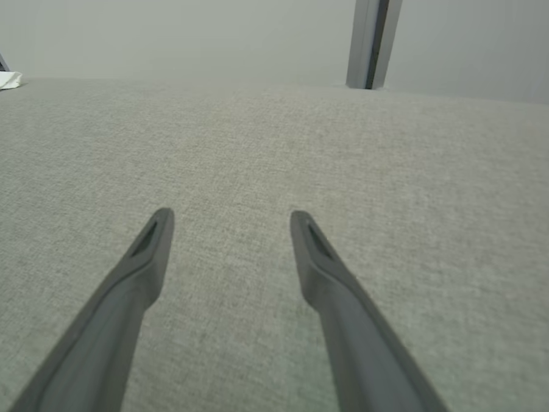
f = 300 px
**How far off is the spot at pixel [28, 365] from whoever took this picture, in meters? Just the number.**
0.099

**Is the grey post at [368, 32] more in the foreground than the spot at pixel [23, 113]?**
no

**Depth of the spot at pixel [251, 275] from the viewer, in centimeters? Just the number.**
12.5

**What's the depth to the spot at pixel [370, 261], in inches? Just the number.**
5.1

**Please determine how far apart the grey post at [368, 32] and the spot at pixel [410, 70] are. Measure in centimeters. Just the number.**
9.3

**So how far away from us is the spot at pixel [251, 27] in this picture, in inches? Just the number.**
20.9

